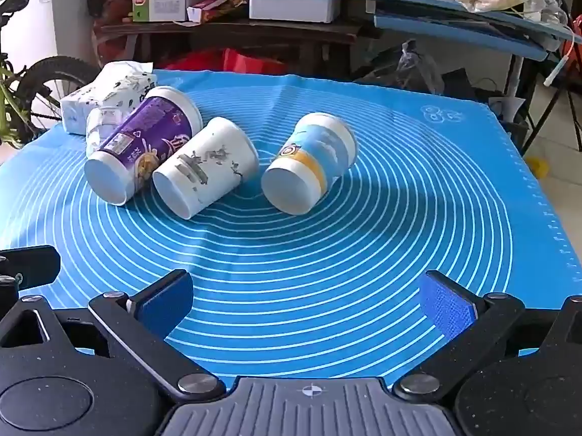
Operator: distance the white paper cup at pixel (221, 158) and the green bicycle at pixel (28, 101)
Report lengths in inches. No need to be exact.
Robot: 32 in
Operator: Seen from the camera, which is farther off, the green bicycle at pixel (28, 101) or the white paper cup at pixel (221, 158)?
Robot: The green bicycle
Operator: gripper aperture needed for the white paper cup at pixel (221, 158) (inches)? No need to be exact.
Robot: 2 in
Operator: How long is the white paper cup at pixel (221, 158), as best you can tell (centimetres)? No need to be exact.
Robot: 9 cm
